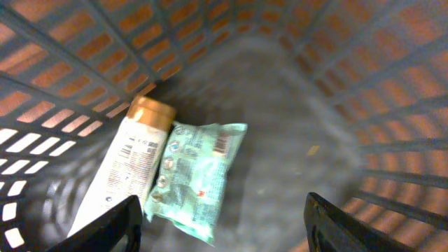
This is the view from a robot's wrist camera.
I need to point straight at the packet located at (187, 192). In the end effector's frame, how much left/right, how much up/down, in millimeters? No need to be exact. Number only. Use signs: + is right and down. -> (-36, 81)
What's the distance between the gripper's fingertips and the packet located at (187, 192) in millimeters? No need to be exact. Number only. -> 132
